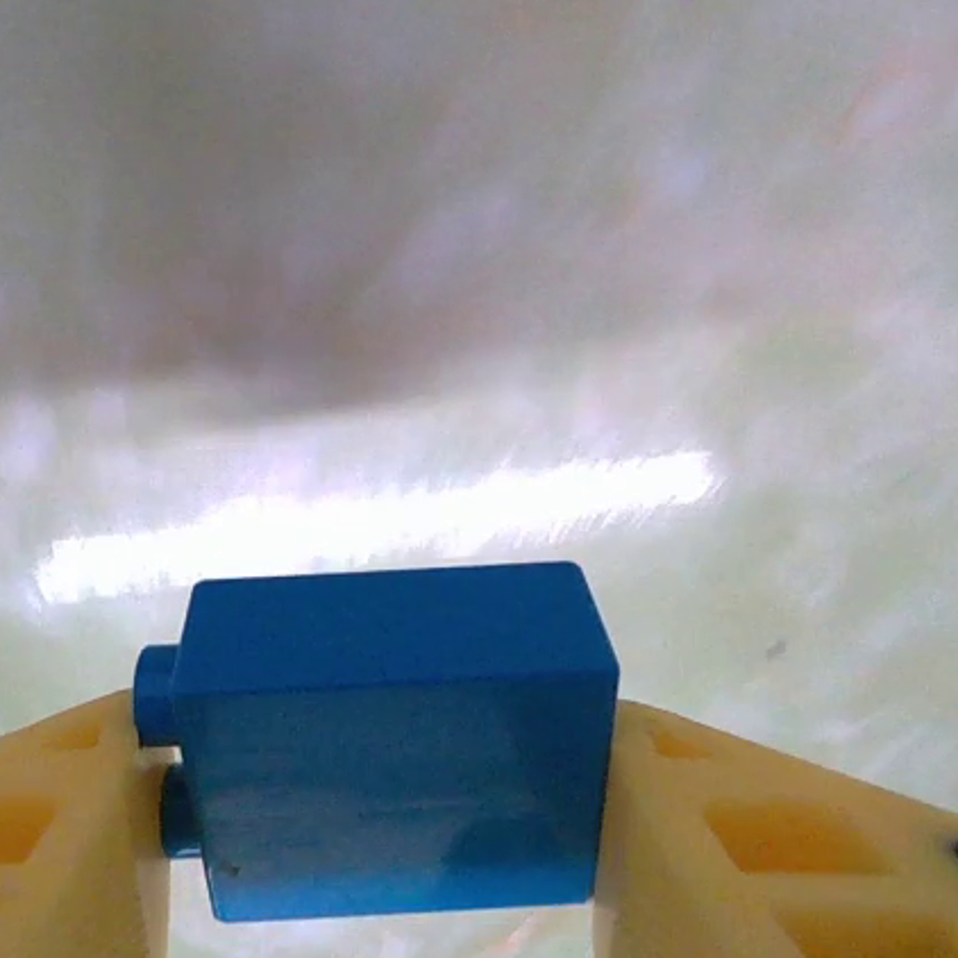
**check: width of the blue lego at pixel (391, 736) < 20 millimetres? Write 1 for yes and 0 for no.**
0

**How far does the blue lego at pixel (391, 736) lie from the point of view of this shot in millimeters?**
Approximately 80 millimetres.

